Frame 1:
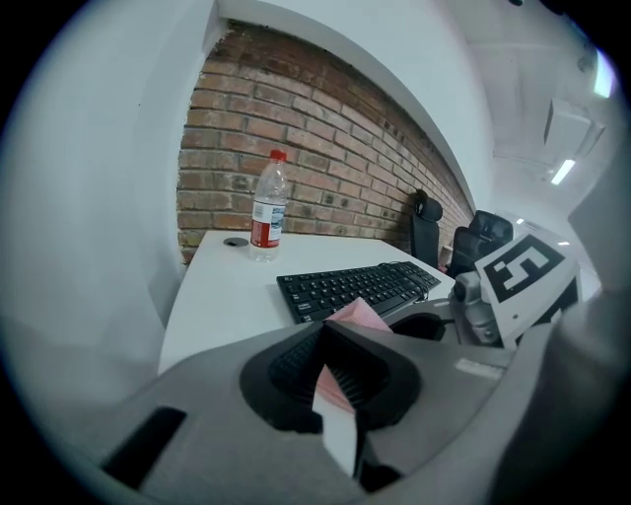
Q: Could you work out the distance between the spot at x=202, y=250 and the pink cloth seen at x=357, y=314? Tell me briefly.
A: ~35.3 centimeters
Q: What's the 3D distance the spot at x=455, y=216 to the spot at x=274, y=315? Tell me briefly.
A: Looks like 220.0 centimeters.
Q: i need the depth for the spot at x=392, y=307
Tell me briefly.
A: 22.5 centimeters, roughly.
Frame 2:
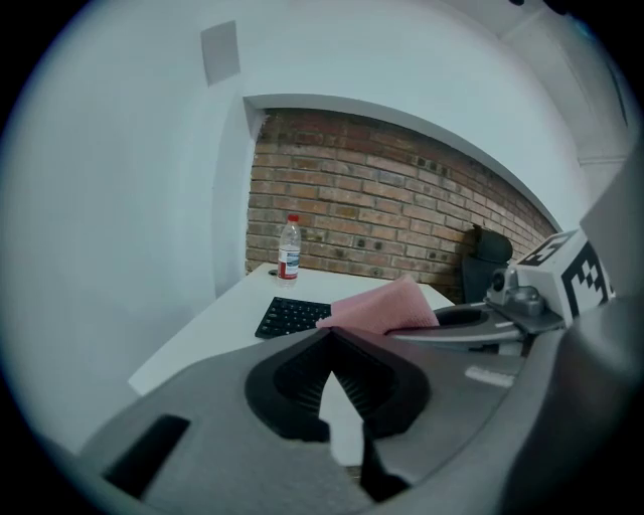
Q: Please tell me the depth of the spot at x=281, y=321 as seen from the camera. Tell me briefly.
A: Looks like 28.1 centimeters.
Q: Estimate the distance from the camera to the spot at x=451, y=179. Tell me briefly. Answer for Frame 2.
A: I'd estimate 57.0 centimeters.
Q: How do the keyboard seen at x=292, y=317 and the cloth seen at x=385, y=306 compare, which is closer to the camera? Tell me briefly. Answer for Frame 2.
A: Closer: the cloth
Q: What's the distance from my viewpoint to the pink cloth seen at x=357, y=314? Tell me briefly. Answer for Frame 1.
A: Roughly 12.5 centimeters from the viewpoint.
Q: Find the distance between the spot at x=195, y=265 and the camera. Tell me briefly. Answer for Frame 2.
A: I'd estimate 43.5 centimeters.
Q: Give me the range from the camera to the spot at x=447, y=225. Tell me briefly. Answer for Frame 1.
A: Approximately 136.8 centimeters.
